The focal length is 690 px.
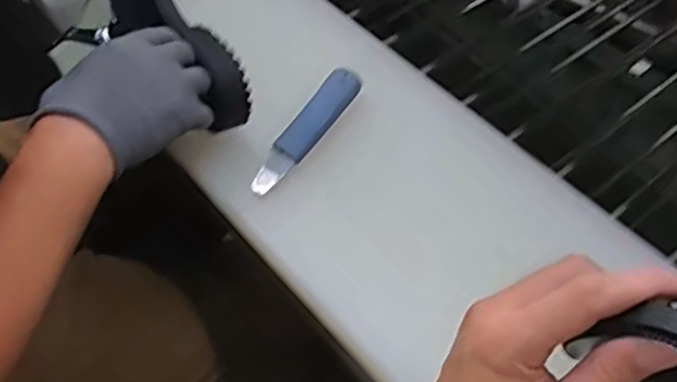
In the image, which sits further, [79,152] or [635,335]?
[79,152]

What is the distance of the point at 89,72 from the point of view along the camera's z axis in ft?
1.599

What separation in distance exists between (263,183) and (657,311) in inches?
13.69

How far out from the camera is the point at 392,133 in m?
0.640

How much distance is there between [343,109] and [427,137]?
8.4 cm

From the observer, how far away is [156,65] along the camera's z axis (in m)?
0.517

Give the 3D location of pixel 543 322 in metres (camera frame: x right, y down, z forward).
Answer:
(0.093, 0.060, 0.317)

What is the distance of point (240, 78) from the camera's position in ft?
1.874

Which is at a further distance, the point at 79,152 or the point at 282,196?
the point at 282,196

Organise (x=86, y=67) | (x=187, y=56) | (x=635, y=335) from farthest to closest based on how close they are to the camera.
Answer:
(x=187, y=56) → (x=86, y=67) → (x=635, y=335)

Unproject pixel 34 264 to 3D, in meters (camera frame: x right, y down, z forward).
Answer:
(-0.193, 0.046, 0.433)

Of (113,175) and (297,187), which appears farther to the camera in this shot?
(297,187)

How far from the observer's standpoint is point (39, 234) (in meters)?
0.431

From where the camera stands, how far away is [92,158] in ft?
1.488

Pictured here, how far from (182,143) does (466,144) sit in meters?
0.270

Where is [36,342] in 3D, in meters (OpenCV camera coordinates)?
(-0.275, 0.138, 0.621)

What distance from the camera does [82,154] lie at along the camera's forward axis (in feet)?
1.469

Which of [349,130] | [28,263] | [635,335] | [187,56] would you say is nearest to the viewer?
[635,335]

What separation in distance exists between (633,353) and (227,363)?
500 mm

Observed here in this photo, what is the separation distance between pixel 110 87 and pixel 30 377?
0.289m

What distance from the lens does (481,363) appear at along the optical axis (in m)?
0.327

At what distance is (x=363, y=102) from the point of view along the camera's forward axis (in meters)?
0.648

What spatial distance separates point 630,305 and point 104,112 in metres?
0.354
